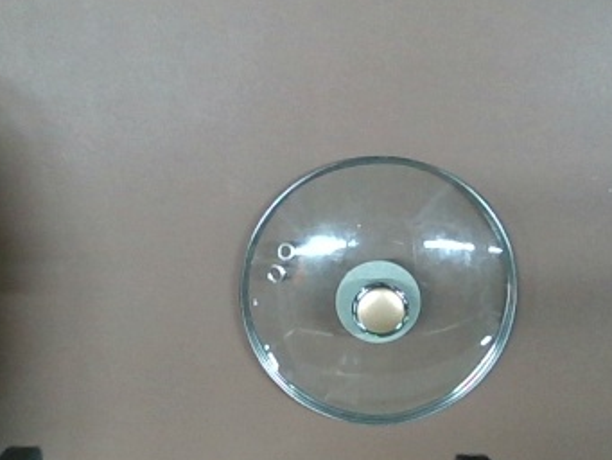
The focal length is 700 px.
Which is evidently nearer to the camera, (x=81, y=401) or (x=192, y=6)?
(x=192, y=6)

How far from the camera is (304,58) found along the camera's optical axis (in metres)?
0.585

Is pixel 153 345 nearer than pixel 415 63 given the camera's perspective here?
No

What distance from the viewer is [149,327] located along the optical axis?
62.1 centimetres

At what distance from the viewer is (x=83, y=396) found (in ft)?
2.069

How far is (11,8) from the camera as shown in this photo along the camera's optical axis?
22.88 inches

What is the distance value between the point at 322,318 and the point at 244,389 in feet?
0.314

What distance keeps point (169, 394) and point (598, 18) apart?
492 mm

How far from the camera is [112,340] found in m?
0.623

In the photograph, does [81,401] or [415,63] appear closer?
[415,63]

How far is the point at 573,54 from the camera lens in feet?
1.912

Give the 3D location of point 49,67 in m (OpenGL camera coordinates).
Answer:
(-0.220, 0.139, -0.588)

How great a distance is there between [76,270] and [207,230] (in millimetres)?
123

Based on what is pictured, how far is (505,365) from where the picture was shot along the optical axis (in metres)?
0.622

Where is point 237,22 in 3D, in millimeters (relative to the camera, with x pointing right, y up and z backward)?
(-58, 174, -581)

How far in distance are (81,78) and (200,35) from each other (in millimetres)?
108

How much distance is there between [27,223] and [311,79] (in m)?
0.279

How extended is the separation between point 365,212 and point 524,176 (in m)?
0.140

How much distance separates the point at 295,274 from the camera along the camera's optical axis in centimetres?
61.1

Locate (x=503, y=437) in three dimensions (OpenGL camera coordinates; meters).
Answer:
(0.178, -0.187, -0.631)

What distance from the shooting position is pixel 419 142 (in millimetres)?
595
